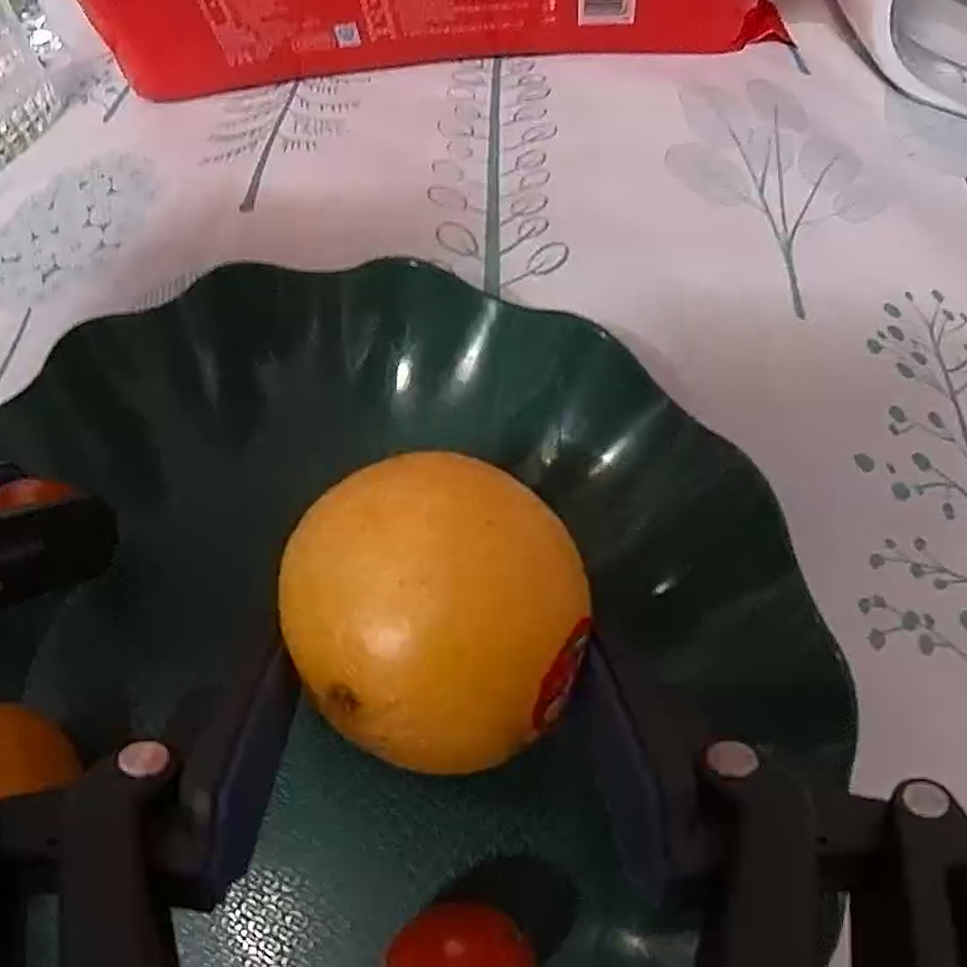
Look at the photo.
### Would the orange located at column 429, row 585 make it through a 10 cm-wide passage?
Yep.

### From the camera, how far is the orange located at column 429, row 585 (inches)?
Roughly 3.6 in.

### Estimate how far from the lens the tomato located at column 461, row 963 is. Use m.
Maybe 0.094 m.

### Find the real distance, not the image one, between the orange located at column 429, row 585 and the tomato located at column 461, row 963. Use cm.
My estimate is 7.0 cm.

